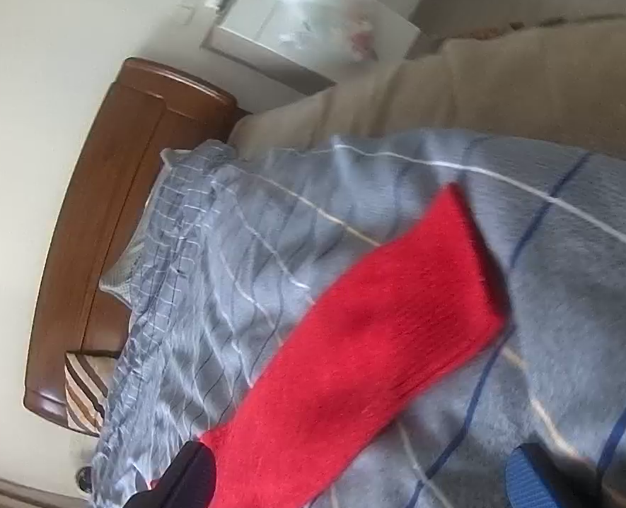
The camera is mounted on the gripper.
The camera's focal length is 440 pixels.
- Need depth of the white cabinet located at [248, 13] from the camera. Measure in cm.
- 138.2 cm.
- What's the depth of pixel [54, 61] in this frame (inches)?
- 62.5 in.
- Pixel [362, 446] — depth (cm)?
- 14.9 cm.
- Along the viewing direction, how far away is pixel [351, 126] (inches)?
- 16.8 in.
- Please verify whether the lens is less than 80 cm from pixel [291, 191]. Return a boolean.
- True
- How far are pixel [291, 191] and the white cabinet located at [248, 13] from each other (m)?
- 1.334 m.
